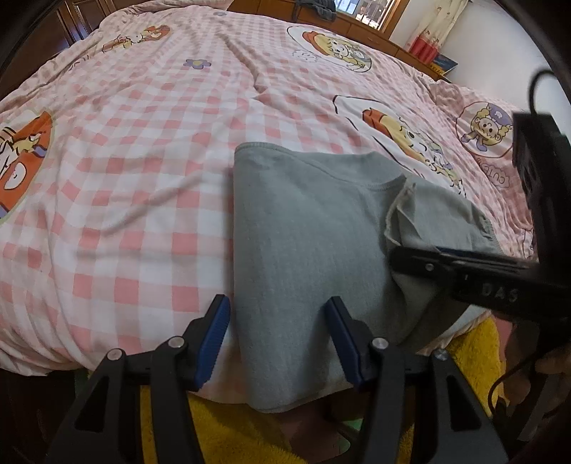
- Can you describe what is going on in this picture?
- A grey piece of fabric lies on a pink and white checked bed sheet with cartoon prints, while black gripper parts reach in from the bottom and right.
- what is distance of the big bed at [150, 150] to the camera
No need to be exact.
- The range from the camera to the big bed at [150, 150] is 0.16 m.
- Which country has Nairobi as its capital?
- Kenya
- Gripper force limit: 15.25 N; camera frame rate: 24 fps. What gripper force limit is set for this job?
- 15.25 N
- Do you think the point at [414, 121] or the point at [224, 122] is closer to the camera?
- Of the point at [414, 121] and the point at [224, 122], the camera is closer to the point at [224, 122].
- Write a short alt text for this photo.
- A black gripper reaches toward a folded grey cloth on a bed with a pink checked cartoon sheet.
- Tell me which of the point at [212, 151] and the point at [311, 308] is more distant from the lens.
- Between the point at [212, 151] and the point at [311, 308], the more distant from the lens is the point at [212, 151].
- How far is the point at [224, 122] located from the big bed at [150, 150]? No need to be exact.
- A straight line from the point at [224, 122] to the big bed at [150, 150] would be 0.08 m long.
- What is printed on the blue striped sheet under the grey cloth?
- The sheet is pink and white checked, with cartoon characters.
